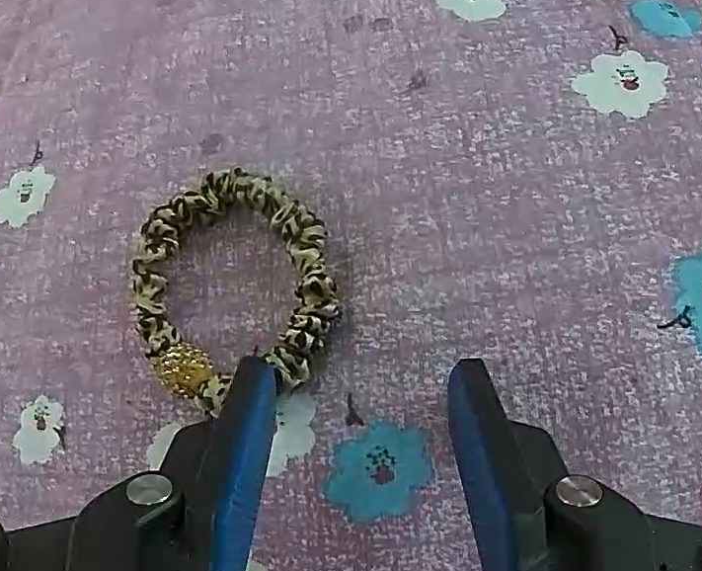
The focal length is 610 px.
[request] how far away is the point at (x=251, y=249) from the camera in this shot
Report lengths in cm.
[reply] Its depth is about 15.6 cm.
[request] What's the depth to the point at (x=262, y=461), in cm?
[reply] I'd estimate 10.2 cm.
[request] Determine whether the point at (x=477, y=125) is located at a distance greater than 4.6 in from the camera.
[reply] yes
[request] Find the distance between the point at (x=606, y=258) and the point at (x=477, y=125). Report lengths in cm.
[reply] I get 4.8 cm.
